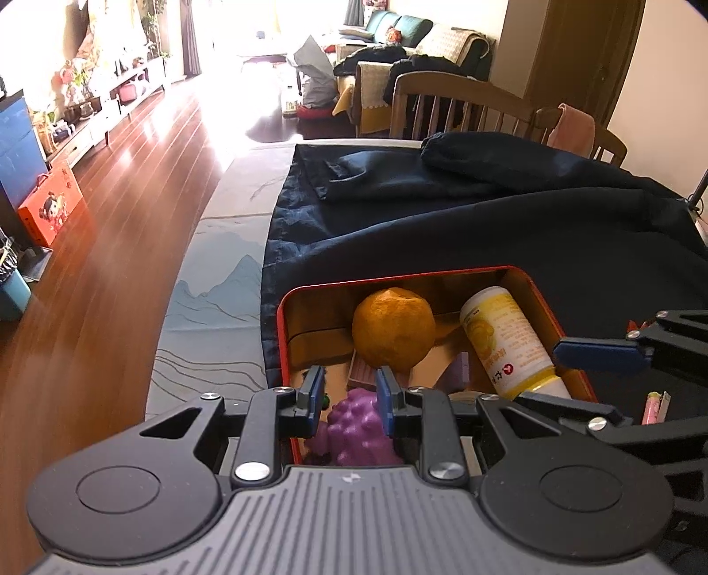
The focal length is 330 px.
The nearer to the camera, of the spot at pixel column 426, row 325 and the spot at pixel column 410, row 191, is the spot at pixel column 426, row 325.
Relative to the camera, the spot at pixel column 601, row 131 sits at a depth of 32.0 inches.
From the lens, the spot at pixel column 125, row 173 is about 71.8 inches away.
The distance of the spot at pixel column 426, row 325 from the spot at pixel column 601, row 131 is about 47.6 inches.
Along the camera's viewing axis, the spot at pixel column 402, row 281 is 8.6 inches out.
